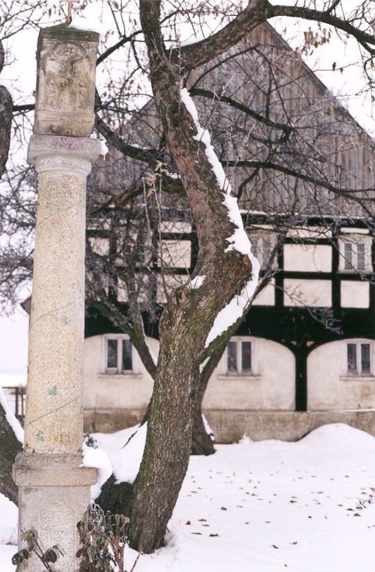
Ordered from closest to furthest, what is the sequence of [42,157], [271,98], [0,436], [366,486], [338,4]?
[42,157], [0,436], [338,4], [366,486], [271,98]

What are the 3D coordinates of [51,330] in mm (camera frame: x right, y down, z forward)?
(-793, 256, 4238)

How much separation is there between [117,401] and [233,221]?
10.9 meters

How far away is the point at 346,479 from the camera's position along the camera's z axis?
11.6m

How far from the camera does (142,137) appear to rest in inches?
454

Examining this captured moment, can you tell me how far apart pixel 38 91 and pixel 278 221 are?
7.01 m

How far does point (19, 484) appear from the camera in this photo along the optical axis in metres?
4.13

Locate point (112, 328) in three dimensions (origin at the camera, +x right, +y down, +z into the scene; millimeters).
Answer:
(-1637, 937, 16000)

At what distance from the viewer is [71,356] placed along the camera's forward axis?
424 centimetres

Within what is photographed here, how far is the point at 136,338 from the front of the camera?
43.8 ft

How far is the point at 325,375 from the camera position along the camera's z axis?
16.4 m

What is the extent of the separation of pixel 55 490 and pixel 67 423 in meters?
0.38

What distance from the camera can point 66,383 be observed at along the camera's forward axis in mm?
4211

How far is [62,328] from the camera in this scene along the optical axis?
425 cm

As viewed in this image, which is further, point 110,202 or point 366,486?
point 366,486

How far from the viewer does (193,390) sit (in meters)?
5.71

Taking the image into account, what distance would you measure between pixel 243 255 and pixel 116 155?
8.96m

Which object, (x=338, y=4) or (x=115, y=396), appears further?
(x=115, y=396)

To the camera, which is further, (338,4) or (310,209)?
(310,209)

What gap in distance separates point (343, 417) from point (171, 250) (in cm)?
532

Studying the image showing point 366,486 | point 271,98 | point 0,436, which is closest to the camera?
point 0,436

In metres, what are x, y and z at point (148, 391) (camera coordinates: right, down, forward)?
(-0.84, 2.29, 15.90)

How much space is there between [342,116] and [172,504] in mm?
11640
